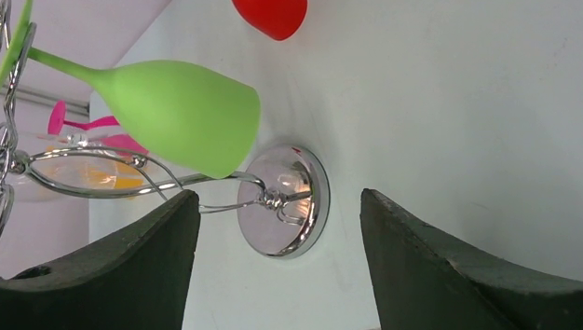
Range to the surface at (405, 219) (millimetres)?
approx. 114 millimetres
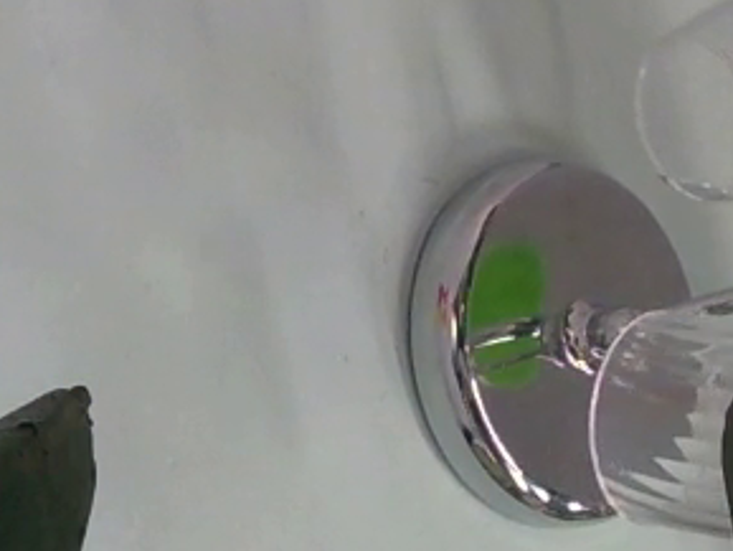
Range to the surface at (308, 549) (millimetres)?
approx. 362 millimetres
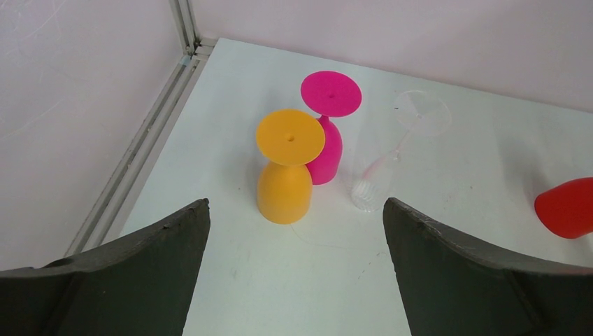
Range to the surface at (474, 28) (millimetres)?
approx. 532 millimetres
